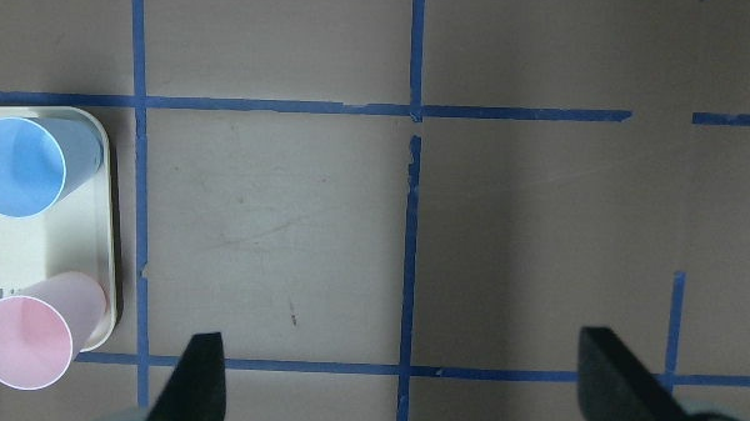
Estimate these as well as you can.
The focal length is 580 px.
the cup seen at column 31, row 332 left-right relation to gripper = left
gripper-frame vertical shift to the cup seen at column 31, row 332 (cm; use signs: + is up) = -14.1
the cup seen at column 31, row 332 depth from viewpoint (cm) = 47.6
